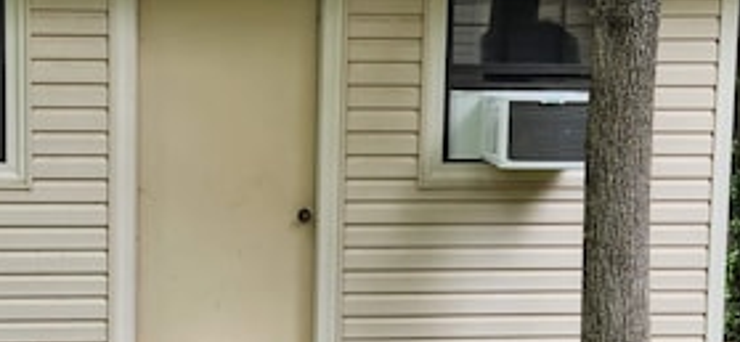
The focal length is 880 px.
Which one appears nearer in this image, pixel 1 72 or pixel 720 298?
pixel 1 72

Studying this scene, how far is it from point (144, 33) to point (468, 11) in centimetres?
146

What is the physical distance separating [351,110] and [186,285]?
1.10 metres

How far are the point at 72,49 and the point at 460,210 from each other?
1887 millimetres

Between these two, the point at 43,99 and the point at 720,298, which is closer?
the point at 43,99

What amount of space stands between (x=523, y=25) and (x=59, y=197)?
2.22m

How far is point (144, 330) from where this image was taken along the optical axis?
13.0ft

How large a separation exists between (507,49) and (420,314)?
4.19 ft

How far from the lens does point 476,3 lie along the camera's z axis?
405cm

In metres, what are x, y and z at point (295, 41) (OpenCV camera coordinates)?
(-0.34, -0.59, 3.96)

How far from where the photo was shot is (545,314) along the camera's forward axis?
13.9 ft

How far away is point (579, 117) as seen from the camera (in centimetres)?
393

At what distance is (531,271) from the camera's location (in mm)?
4217

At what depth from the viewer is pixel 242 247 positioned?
403 centimetres

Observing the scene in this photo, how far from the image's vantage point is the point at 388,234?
13.3 ft

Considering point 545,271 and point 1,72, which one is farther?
point 545,271

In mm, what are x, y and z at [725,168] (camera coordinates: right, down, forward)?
(1601, -19, 4299)

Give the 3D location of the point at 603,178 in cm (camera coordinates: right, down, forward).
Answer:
(87, 3, 351)

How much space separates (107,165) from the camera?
147 inches

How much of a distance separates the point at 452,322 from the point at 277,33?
1.56m

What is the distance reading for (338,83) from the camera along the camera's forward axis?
393cm
